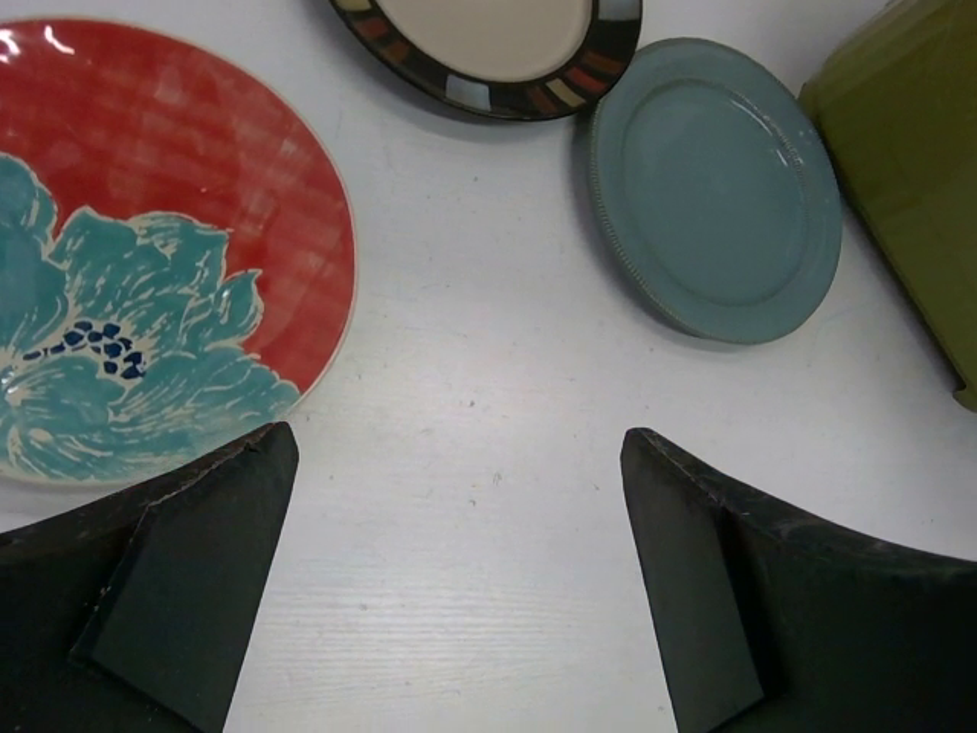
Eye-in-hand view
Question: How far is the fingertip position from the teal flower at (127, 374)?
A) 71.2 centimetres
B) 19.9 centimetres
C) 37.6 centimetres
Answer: B) 19.9 centimetres

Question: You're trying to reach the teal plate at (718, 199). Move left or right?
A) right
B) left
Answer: A) right

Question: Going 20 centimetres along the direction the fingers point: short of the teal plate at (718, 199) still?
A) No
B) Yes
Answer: B) Yes

